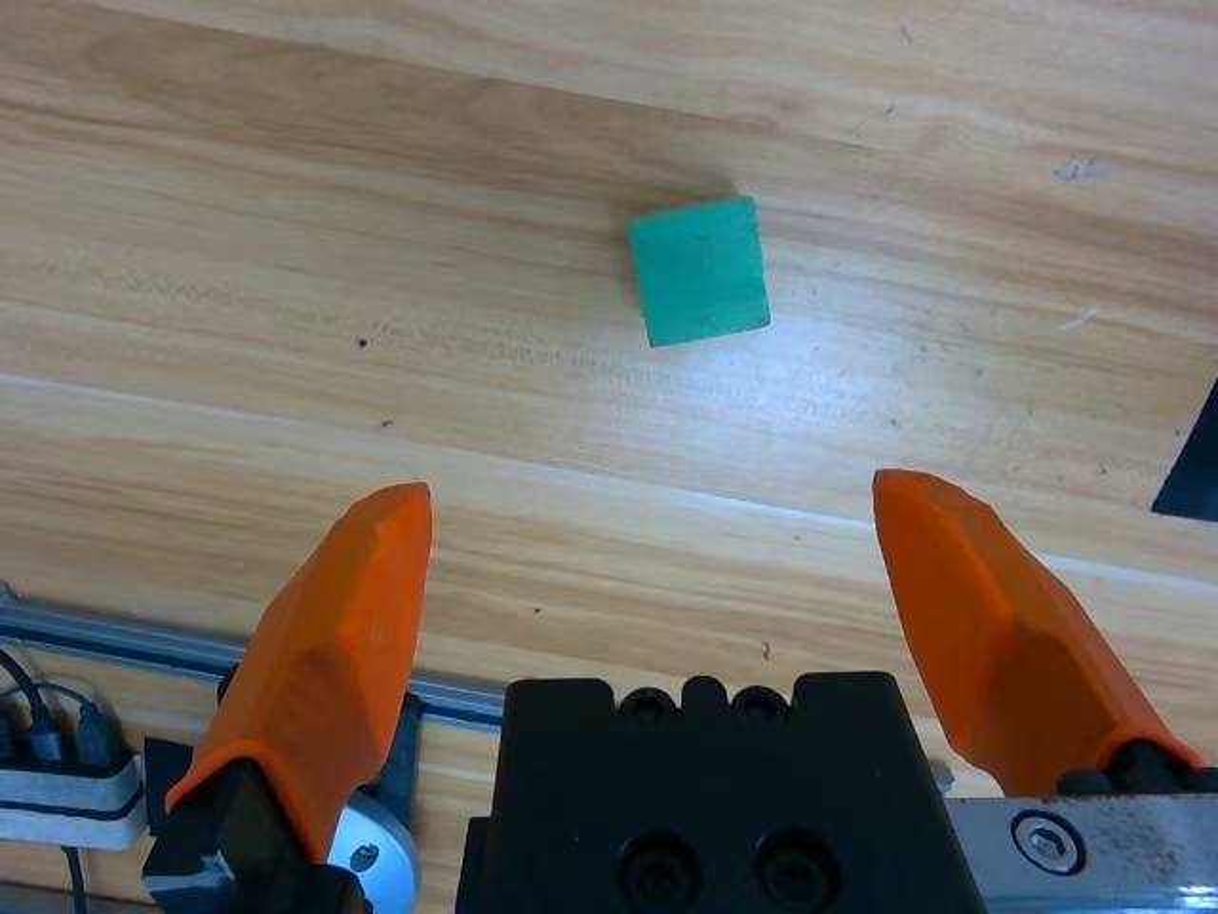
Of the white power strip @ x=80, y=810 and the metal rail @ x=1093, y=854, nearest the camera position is the metal rail.
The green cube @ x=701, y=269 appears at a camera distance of 23.8cm.
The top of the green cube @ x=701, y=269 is 4.2cm above the table.
